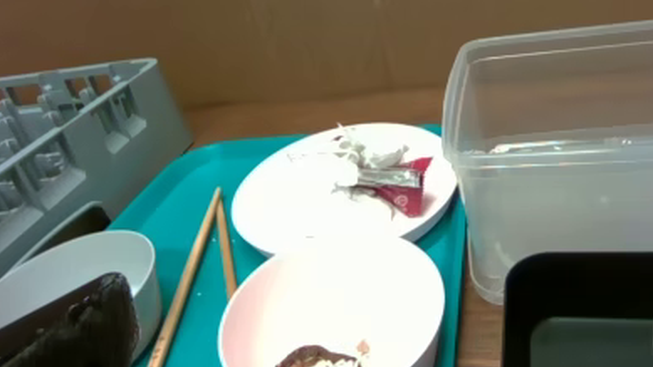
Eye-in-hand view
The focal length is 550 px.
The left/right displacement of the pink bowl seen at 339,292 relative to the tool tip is 33 mm to the left.
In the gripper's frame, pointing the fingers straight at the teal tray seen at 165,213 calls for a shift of 206 mm to the left and 220 mm down.
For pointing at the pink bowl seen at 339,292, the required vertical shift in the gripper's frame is down.
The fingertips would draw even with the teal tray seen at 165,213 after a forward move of 329 mm.
